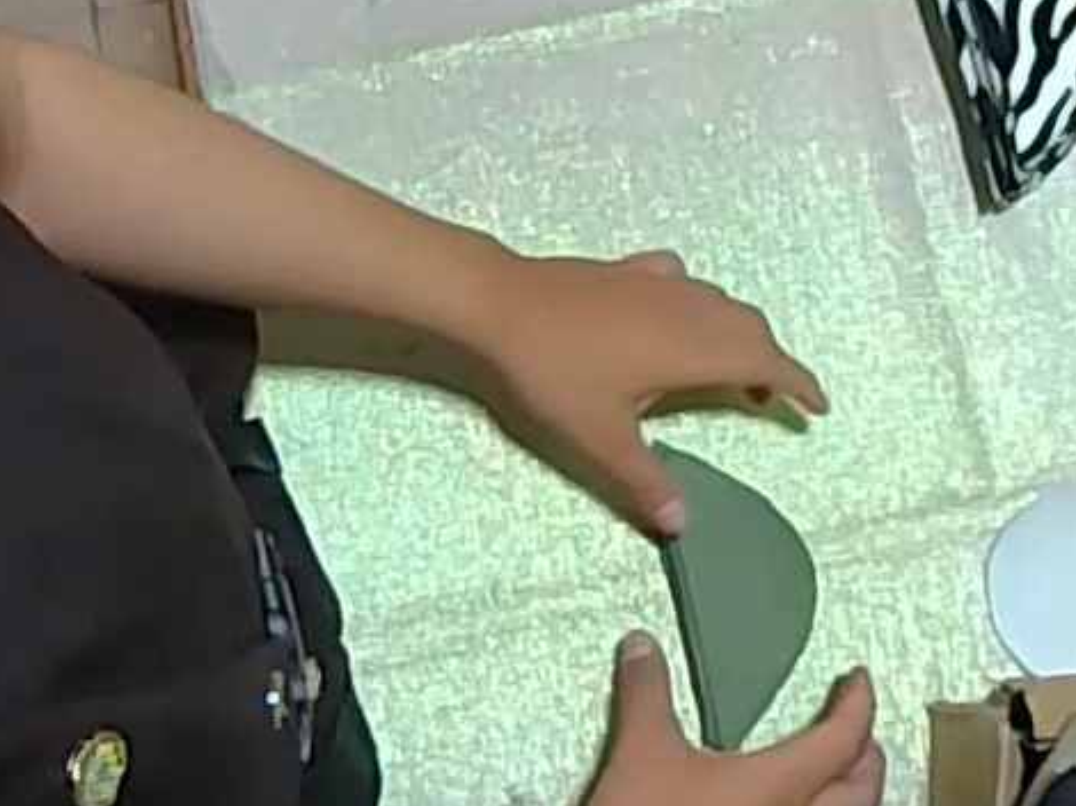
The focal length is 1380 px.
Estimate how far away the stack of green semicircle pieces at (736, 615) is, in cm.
57.4
